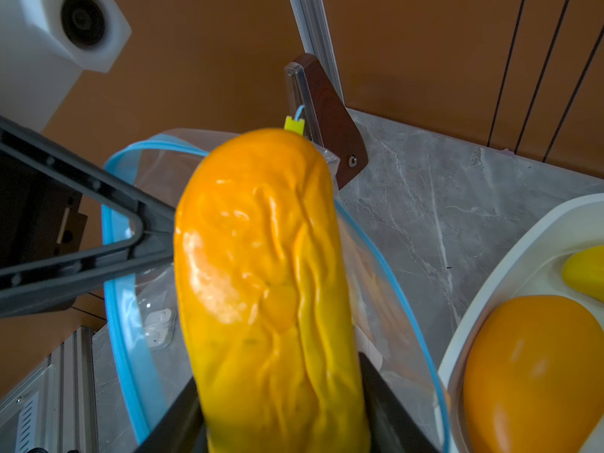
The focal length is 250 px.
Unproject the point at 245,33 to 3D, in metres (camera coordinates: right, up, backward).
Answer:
(-0.105, 0.327, -0.449)

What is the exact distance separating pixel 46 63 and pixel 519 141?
1.724 feet

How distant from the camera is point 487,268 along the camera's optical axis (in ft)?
1.041

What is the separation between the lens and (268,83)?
0.521 metres

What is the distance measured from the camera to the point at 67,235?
0.106 meters

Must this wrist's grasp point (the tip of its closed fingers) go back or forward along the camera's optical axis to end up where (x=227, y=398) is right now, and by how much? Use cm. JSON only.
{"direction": "back", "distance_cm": 3.8}

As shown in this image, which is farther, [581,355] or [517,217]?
[517,217]

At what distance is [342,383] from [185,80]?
0.500 m

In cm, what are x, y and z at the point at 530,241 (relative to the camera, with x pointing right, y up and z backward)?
(20.6, -1.2, -24.4)

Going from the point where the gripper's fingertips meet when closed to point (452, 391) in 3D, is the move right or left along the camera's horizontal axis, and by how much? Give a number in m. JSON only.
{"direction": "right", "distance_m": 0.128}

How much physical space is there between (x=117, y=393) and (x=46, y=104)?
44.7 cm

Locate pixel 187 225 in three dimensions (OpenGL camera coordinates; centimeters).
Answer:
(-2.9, 0.0, -6.2)

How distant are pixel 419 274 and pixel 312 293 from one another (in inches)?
12.47

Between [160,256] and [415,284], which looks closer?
[160,256]

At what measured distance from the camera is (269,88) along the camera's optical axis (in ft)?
1.728

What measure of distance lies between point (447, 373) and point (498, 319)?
7.1 centimetres

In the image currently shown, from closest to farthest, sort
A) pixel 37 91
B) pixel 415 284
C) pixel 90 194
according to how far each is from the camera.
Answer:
pixel 90 194 < pixel 37 91 < pixel 415 284

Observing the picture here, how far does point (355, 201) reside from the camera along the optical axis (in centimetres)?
43.9

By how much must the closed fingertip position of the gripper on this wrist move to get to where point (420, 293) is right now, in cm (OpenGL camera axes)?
(15.1, -2.9, -23.0)

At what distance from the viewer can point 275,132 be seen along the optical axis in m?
0.070

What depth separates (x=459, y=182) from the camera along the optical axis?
0.392 meters

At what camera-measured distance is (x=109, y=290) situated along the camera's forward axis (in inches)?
3.23

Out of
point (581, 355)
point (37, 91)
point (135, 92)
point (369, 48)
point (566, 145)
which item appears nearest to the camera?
point (37, 91)

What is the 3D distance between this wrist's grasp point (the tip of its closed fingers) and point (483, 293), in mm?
212

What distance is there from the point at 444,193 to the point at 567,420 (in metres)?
0.261

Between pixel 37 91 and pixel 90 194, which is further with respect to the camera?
pixel 37 91

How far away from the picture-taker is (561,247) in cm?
27.7
